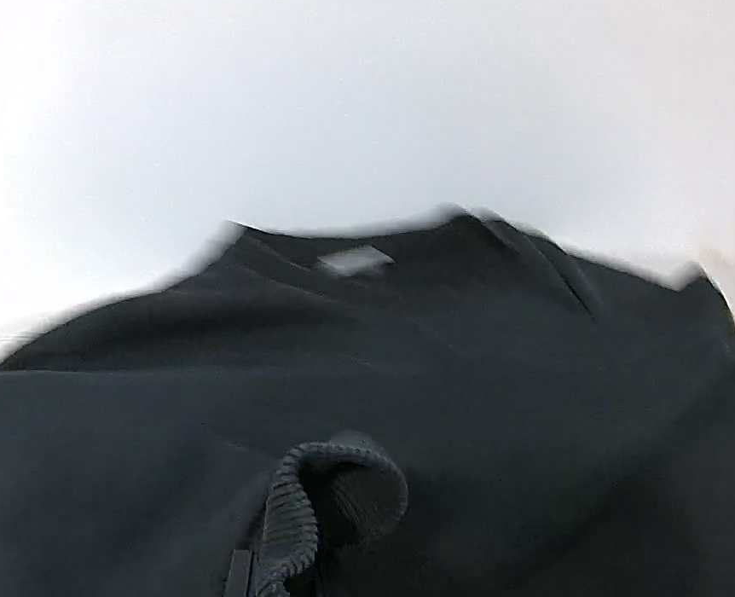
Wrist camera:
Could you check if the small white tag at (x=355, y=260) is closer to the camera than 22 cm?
Nope

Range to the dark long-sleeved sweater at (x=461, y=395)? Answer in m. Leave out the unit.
0.25

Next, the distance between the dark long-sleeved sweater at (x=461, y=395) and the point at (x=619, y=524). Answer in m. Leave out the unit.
0.10

